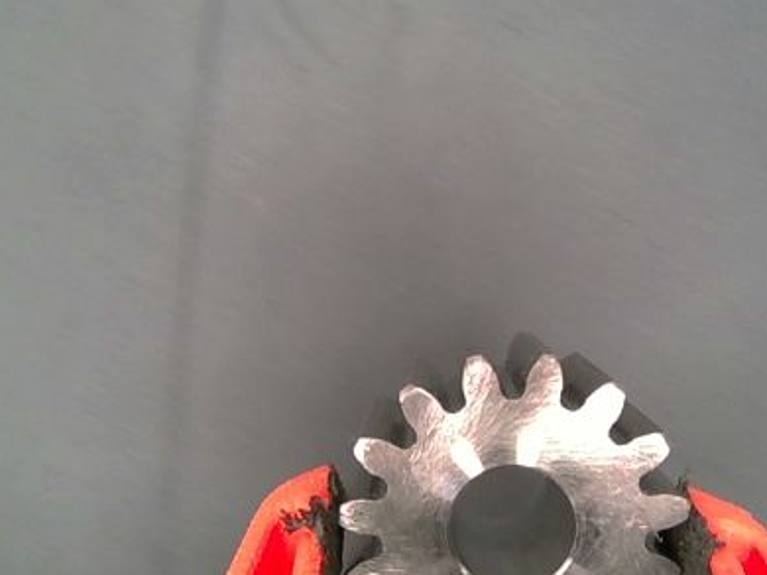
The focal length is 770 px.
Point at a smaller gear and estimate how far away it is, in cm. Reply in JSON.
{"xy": [510, 522], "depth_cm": 8.9}
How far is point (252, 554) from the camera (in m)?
0.077
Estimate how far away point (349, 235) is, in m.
0.187
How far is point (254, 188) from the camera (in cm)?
18.5
